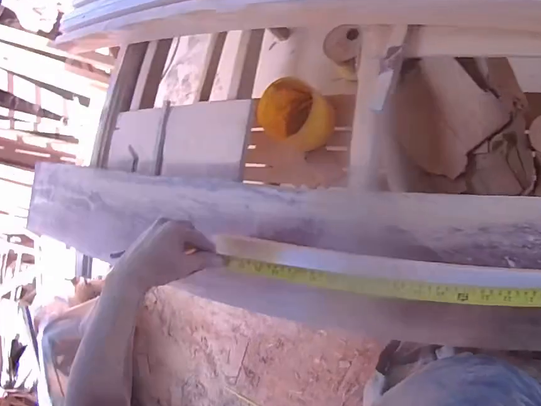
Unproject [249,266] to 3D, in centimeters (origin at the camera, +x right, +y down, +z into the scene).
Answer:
(-3.0, 8.3, 50.4)

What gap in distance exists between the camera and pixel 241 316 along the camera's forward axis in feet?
5.448

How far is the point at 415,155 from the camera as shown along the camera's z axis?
0.881m

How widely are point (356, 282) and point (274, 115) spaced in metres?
0.652

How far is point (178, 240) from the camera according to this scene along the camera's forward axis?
48.1 cm

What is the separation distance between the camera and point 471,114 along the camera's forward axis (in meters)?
0.806

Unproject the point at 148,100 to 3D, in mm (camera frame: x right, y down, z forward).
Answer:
(-344, -262, 992)

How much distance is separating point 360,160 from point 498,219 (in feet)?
0.859

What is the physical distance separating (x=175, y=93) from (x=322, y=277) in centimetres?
181.0

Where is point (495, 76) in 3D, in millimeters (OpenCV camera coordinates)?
(521, -297, 765)

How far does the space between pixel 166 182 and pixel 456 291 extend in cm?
59.7

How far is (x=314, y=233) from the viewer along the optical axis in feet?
2.017

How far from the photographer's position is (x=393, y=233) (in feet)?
1.781

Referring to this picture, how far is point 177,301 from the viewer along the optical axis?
5.960ft

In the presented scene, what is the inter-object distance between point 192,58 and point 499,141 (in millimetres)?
1747

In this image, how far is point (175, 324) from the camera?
1.814 m

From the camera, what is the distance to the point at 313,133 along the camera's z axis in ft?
3.293
